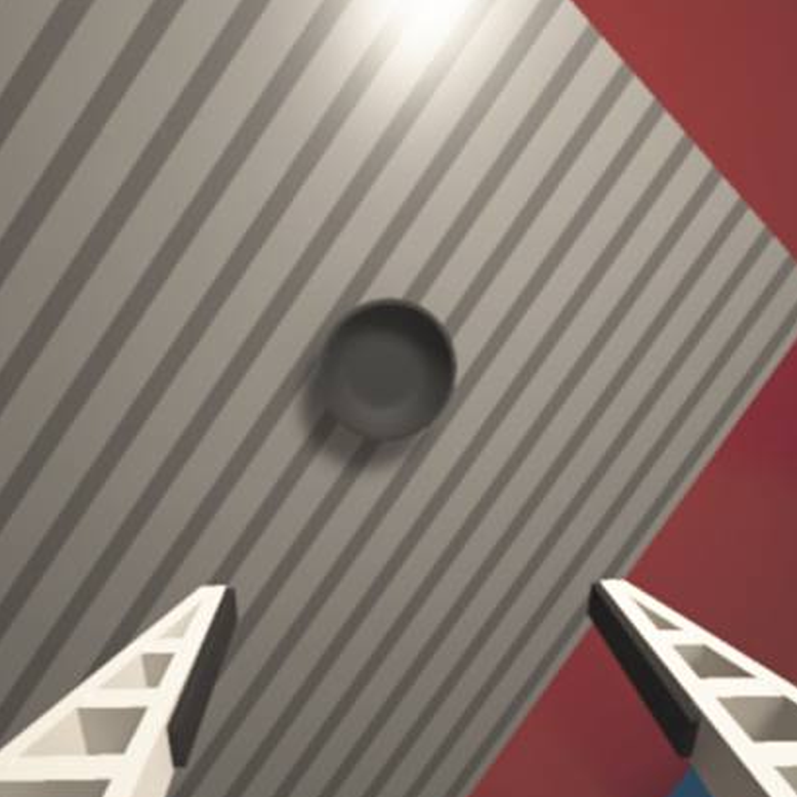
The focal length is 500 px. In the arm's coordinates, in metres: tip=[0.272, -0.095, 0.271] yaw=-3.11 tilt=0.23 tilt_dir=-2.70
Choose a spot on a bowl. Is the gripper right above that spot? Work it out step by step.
Bowl: at (387, 370)
Spot straight below the gripper: (306, 413)
Gap right in the picture ≈ 0.051 m
Gap up in the picture ≈ 0.025 m
Picture right, in the arm's axes = (cos(yaw), sin(yaw)) = (cos(-3.11), sin(-3.11)) = (-1.000, -0.032)
Picture up, in the arm's axes = (-sin(yaw), cos(yaw)) = (0.032, -1.000)
Move = gap right × picture right + gap up × picture up = 0.051 × (-1.000, -0.032) + 0.025 × (0.032, -1.000) = (-0.050, -0.027) m
Goal = tip + move = (0.272, -0.095) + (-0.050, -0.027) = (0.222, -0.122) m
Distance to move = √((-0.050)² + (-0.027)²) = 0.057 m
Lined up (within 0.02 m)? 0.057 ≥ 0.02, so no
